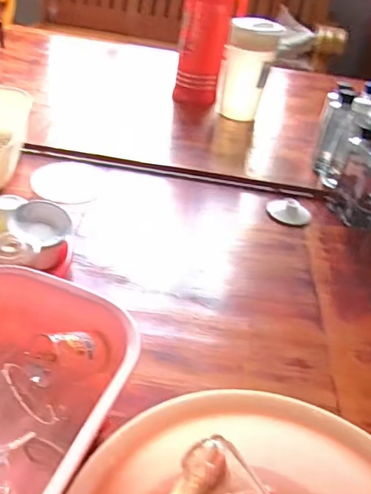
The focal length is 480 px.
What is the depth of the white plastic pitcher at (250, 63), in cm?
125.4
